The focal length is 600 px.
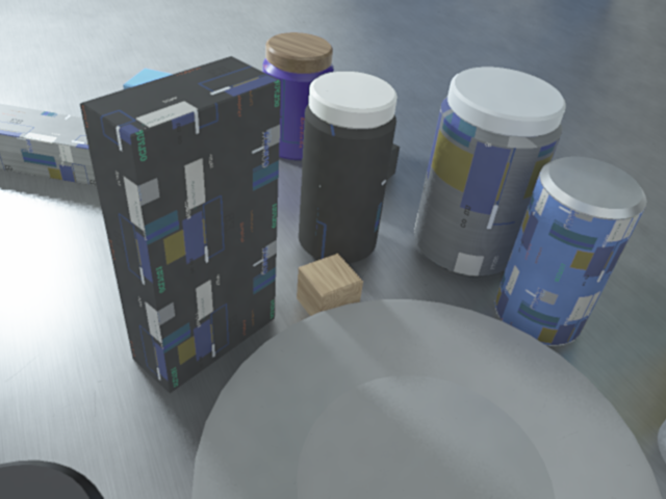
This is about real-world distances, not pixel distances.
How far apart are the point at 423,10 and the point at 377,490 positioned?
2.675 feet

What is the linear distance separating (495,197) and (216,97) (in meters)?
0.217

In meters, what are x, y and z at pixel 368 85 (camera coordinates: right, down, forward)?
(0.025, -0.112, 0.411)

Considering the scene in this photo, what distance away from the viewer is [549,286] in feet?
1.269

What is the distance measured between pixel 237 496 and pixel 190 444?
0.166 ft

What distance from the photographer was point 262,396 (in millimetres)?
357

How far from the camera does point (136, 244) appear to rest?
301 mm

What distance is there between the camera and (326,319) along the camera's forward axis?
40.1 centimetres

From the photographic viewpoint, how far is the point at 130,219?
11.53 inches

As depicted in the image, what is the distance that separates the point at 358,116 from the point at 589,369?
235 mm

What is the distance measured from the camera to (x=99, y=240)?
47.2 cm

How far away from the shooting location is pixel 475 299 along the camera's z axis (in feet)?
1.491

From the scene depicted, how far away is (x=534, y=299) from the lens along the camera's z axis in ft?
1.310

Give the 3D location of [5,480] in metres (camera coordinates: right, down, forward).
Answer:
(-0.104, 0.074, 0.197)

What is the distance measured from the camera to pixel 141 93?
11.19 inches

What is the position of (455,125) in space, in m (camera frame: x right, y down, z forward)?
(0.084, -0.085, 0.407)

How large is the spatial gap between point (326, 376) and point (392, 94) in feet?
0.631
